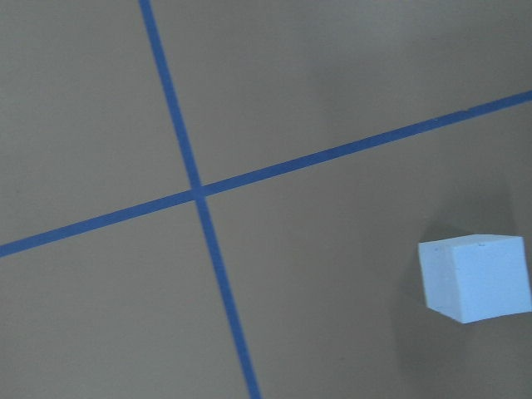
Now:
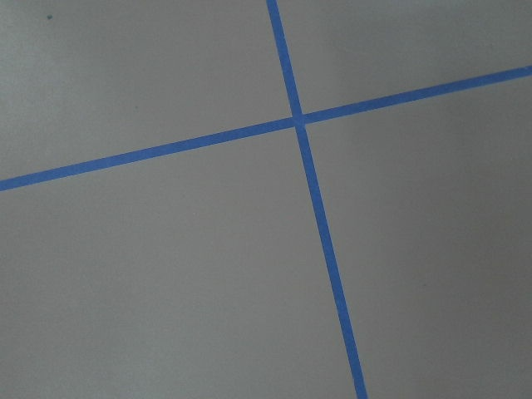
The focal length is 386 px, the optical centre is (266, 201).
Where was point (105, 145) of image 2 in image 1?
out of view
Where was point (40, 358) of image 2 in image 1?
out of view
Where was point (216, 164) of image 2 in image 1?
[110, 247]
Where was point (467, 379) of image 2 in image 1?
out of view
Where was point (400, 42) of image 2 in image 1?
[301, 102]
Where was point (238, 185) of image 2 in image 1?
[135, 268]
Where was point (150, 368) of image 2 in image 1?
out of view
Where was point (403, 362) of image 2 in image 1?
out of view
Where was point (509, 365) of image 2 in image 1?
out of view
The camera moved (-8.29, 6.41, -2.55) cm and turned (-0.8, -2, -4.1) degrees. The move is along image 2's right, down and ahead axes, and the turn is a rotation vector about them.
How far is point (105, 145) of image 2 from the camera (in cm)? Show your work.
Same point in image 1: out of view, so can't triangulate
Depth ≈ 38.3 cm
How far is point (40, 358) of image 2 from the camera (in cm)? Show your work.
Same point in image 1: out of view, so can't triangulate
Depth ≈ 37.6 cm
